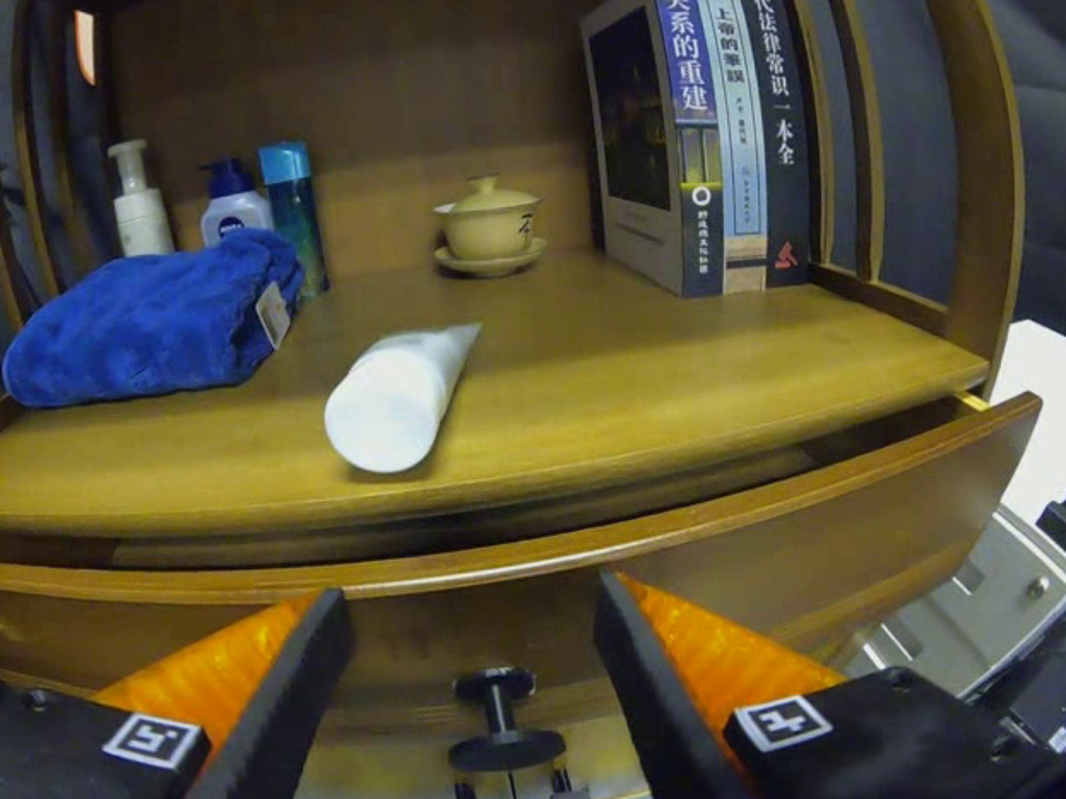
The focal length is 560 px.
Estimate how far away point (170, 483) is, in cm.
20.3
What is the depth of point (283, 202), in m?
0.441
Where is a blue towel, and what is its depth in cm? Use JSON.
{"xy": [151, 329], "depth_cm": 27.5}
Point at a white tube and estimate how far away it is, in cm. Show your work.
Location: (387, 401)
Edges: (351, 368), (445, 407)
Span in the image = sqrt((445 - 351)^2 + (407 - 368)^2) = 102 px
True span: about 3.4 cm
Distance = focal length * true span / span in the image = 560 * 3.4 / 102 = 18.7 cm
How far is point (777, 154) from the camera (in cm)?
30.5
